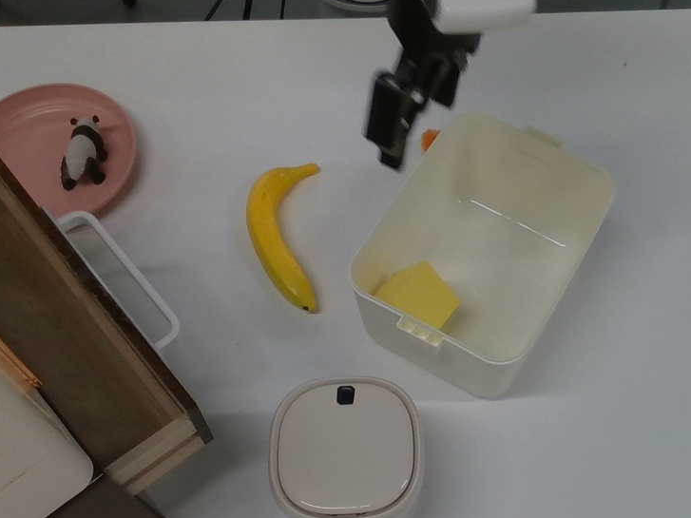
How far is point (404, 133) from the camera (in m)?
0.657
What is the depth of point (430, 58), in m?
0.631
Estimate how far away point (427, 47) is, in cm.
61.0
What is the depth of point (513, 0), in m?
0.532
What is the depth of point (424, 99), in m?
0.647
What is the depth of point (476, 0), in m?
0.524
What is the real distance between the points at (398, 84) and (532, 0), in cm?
11.7
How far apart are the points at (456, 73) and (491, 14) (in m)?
0.187
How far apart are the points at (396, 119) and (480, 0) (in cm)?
12.6
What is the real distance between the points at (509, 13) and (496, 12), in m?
0.010
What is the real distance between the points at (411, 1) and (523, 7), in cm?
9.0
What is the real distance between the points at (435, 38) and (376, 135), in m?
0.085
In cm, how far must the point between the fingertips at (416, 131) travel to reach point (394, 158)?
5.5
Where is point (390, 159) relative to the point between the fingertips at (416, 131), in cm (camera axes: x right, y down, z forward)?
-2.0, 3.2, -4.3
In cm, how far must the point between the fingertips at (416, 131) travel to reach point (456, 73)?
5.9
